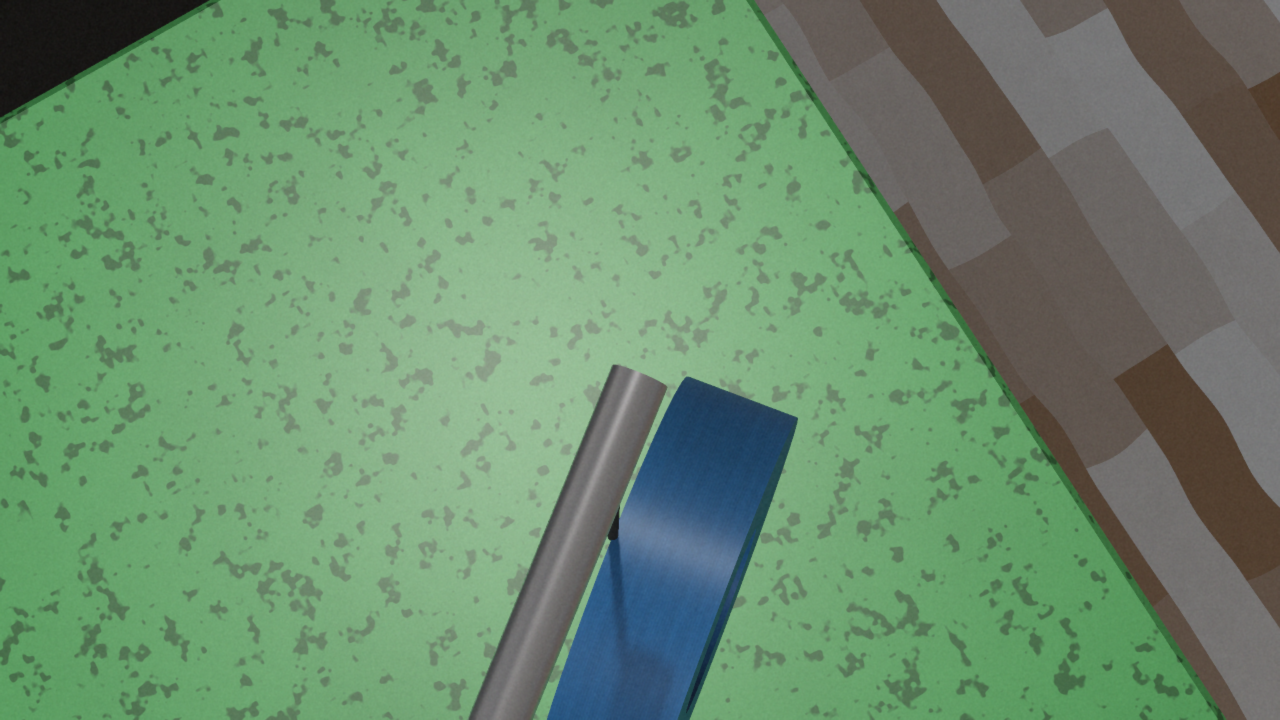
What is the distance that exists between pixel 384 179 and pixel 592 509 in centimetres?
30.6

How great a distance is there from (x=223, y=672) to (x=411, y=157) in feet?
0.388

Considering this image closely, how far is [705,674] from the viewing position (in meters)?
0.605

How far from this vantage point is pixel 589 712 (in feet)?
1.815

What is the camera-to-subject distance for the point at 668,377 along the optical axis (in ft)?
2.512

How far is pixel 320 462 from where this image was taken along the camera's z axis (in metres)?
0.760

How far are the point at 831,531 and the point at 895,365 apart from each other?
0.039 meters

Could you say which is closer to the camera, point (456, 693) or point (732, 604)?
point (732, 604)

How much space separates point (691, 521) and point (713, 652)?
0.191ft

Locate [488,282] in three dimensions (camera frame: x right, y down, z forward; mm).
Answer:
(-32, -17, 770)

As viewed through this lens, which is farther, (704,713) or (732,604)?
(704,713)

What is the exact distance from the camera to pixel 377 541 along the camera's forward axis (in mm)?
756

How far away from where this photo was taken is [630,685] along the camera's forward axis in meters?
0.550

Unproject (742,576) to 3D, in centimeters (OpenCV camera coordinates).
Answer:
(1.7, 3.6, 60.5)

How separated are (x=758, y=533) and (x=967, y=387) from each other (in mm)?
171

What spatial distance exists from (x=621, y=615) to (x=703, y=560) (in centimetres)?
1.5

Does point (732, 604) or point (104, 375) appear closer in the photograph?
point (732, 604)

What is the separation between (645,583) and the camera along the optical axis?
54.8 cm

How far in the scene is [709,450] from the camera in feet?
1.833

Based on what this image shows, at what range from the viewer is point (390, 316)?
30.24 inches

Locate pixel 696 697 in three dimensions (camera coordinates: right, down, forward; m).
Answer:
(0.009, 0.056, 0.603)
